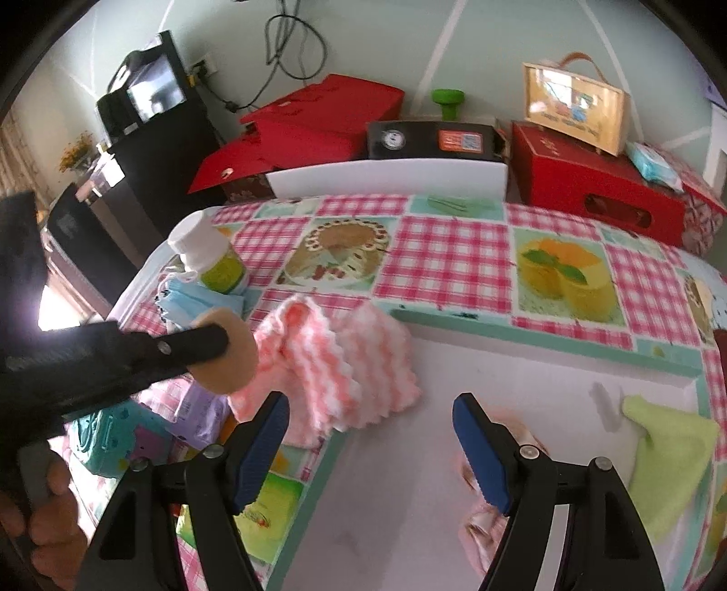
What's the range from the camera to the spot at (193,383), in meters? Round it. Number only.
0.21
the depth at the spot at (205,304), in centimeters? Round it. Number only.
25
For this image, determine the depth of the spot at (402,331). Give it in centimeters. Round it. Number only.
18
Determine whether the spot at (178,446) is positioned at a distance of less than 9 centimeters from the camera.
no
